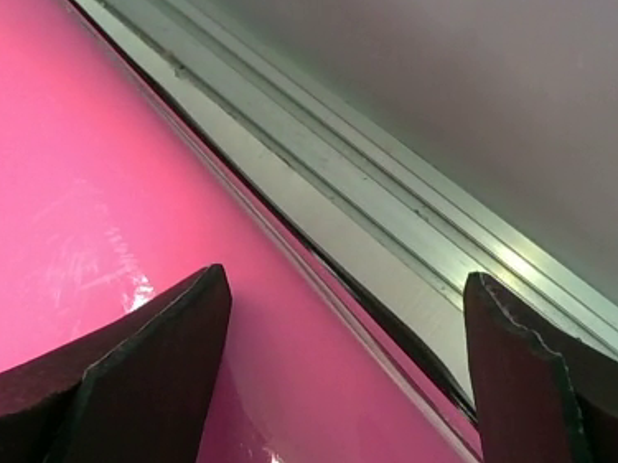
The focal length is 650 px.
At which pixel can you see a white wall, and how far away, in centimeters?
(585,9), 20.5 centimeters

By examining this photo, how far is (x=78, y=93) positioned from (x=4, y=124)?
0.021 m

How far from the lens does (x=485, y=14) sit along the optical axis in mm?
246

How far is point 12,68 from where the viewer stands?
0.624ft

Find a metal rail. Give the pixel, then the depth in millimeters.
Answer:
[388, 239], 379 millimeters

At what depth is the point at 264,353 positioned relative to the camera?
0.155 metres

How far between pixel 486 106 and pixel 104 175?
0.610 ft

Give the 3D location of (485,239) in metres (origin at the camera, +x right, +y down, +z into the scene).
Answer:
(0.102, 0.005, 0.365)

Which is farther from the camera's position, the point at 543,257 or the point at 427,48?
the point at 543,257

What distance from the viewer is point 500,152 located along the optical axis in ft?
1.033

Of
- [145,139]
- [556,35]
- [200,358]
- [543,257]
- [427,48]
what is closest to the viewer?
[200,358]

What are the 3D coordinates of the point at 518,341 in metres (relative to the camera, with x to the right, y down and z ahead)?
(0.034, 0.018, 0.102)

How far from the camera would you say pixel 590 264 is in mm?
333

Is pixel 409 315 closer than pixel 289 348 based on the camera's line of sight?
No

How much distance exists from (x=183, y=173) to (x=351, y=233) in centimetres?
21.1

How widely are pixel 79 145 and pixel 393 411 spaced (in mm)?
108

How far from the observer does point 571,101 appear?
0.806 ft

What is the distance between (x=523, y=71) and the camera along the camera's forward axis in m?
0.255

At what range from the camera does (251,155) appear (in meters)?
0.405
